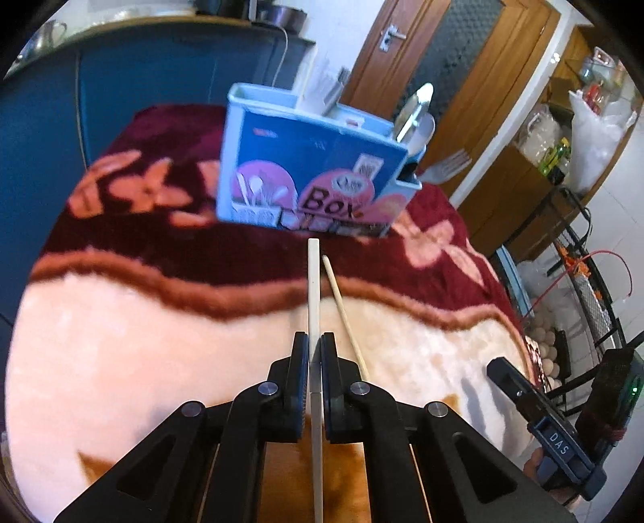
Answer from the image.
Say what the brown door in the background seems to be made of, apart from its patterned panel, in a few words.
Brown wood
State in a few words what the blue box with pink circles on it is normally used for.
Holding cutlery
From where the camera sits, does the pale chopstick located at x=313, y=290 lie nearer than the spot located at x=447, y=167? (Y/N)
Y
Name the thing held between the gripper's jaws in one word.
Chopstick
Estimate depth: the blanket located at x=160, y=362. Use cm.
12.5
